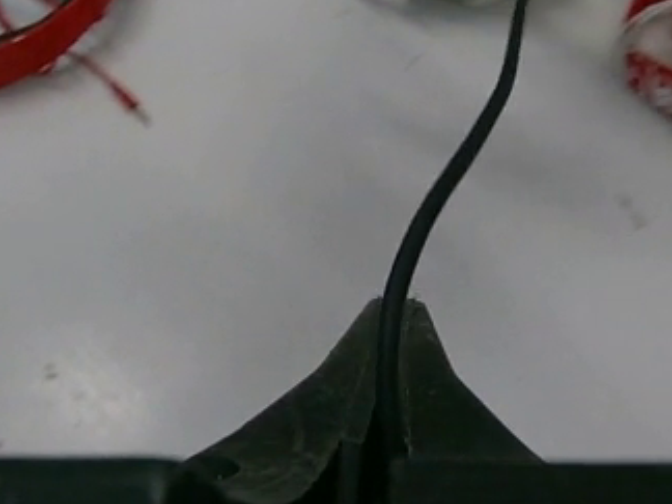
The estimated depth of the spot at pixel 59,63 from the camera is 0.527 meters.
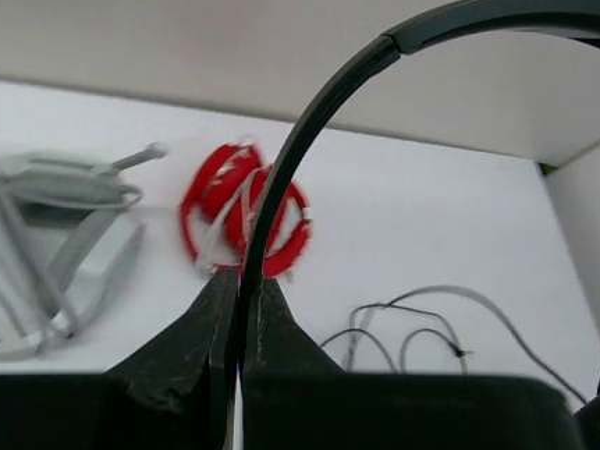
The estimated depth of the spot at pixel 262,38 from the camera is 0.583 meters.
